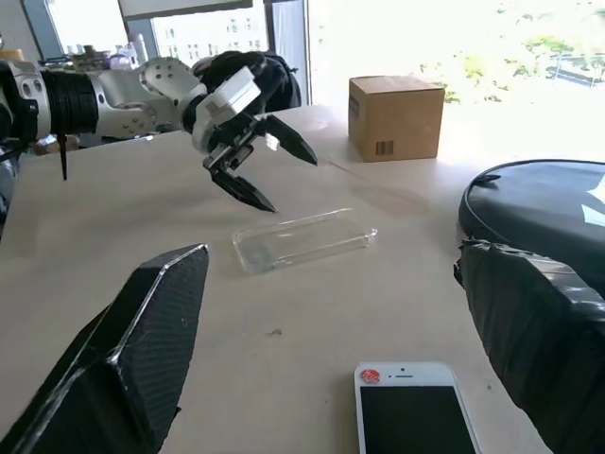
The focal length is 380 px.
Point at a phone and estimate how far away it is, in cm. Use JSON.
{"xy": [415, 416], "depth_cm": 19.6}
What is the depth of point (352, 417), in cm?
20.1
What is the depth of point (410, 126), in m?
0.485
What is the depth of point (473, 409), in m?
0.199
